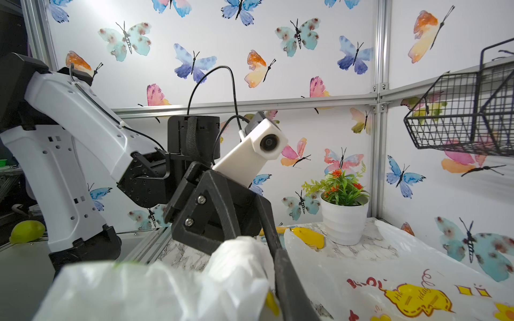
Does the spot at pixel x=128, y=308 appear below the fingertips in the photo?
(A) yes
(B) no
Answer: (A)
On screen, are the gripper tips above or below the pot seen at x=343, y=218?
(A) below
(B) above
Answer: (A)
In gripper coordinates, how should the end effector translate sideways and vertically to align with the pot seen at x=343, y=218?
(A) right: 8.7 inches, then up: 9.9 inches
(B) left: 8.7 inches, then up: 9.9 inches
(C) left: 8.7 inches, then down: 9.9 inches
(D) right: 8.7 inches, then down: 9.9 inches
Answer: (D)
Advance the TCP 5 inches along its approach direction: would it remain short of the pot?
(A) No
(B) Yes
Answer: (B)
